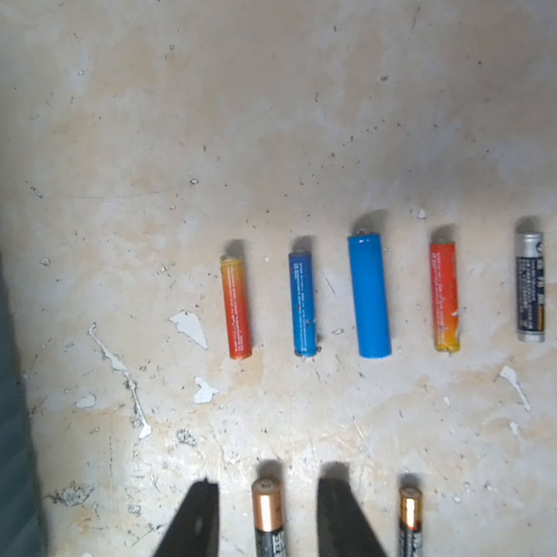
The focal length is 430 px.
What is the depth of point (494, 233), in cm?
18.4
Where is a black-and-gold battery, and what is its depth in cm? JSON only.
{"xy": [267, 491], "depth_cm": 19.3}
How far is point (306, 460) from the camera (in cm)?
20.1
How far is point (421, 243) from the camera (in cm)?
18.8
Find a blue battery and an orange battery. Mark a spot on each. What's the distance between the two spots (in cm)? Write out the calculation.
Blue battery: pixel (362, 244), depth ≈ 17.8 cm
Orange battery: pixel (439, 249), depth ≈ 17.8 cm
Difference across the image ≈ 3.2 cm
Depth difference = 17.8 - 17.8 = 0.0 cm
Straight-line distance = √(difference across the image² + depth difference²) = √(3.2² + 0.0²) = 3.2 cm
